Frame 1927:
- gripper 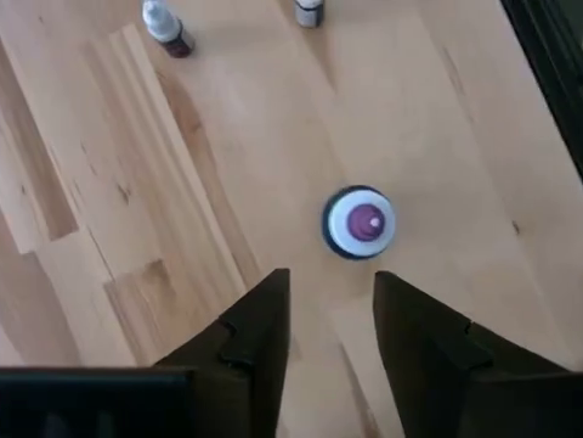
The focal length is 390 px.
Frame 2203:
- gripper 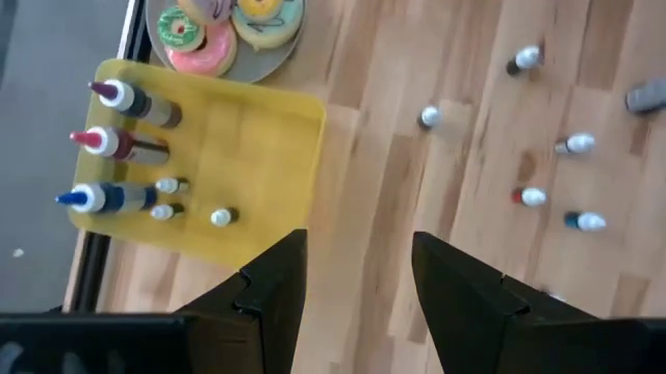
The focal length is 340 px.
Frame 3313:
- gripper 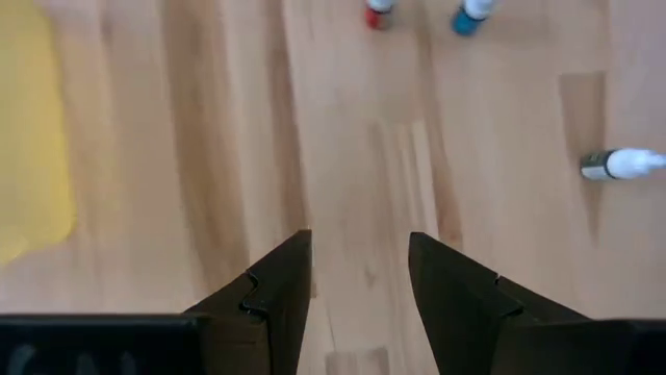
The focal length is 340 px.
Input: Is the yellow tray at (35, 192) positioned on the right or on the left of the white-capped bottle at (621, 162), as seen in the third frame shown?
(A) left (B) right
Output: (A) left
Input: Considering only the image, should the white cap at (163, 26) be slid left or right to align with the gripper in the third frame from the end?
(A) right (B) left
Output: (A) right
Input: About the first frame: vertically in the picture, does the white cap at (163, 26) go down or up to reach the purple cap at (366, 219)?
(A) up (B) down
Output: (B) down
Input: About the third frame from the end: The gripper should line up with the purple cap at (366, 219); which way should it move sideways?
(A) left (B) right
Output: (B) right
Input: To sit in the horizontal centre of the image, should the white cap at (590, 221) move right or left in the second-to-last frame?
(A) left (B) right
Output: (A) left
